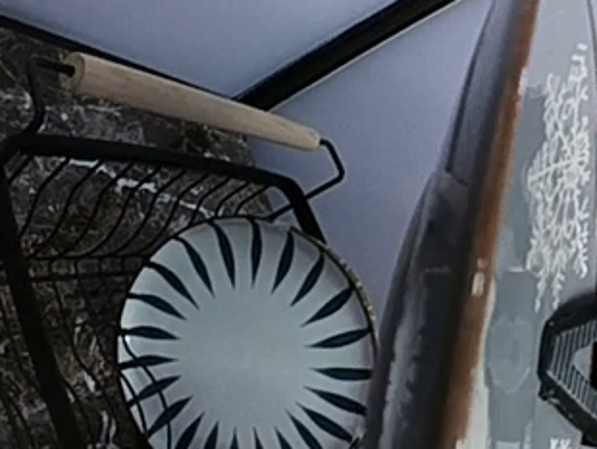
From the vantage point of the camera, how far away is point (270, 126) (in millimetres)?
430

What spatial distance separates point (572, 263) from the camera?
19.7cm

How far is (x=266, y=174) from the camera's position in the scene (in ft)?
1.646

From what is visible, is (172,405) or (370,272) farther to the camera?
(370,272)

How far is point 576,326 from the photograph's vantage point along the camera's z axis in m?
0.199

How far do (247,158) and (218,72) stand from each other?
121 mm

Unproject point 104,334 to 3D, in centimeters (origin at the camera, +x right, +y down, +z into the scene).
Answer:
(-15.2, 8.4, 49.6)

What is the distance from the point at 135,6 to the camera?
65.2cm

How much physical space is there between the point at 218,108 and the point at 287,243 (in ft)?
0.392

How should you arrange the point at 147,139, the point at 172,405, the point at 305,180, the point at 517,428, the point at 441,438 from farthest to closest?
the point at 305,180
the point at 147,139
the point at 172,405
the point at 517,428
the point at 441,438

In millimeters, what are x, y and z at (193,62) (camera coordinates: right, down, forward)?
(-133, -200, 803)

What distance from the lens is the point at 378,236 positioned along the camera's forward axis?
0.857 m

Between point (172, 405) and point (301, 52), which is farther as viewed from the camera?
point (301, 52)

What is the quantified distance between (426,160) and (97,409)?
53.6 centimetres

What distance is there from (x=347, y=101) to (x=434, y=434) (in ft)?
2.778

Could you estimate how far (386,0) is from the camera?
0.833m

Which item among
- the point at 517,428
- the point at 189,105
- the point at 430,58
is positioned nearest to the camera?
the point at 517,428

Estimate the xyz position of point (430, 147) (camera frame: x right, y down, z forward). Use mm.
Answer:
(168, -99, 833)

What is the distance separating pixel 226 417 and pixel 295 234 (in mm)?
142

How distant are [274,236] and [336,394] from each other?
0.116m

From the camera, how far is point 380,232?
2.812ft

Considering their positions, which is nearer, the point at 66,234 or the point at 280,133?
the point at 280,133

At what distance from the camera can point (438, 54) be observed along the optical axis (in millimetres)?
835
